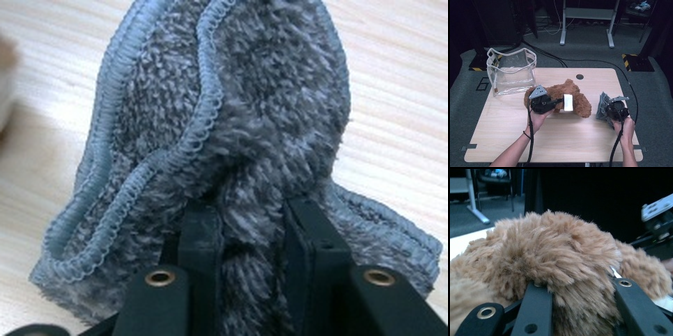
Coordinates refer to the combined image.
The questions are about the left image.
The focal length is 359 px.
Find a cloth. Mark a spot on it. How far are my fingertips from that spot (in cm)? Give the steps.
Where the fingertips would meet: at (245, 218), depth ≈ 11.2 cm
Cloth: at (239, 124), depth ≈ 9.1 cm
Forward = object depth − fingertip depth = 9.1 − 11.2 = -2.1 cm
Right of the fingertips ≈ -0.3 cm
Down from the fingertips ≈ -2.5 cm
Distance = √(forward² + right² + down²) = √((-2.1)² + (-0.3)² + (-2.5)²) = 3.3 cm
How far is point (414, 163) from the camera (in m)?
0.216
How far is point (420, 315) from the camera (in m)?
0.060
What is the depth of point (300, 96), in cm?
9.6
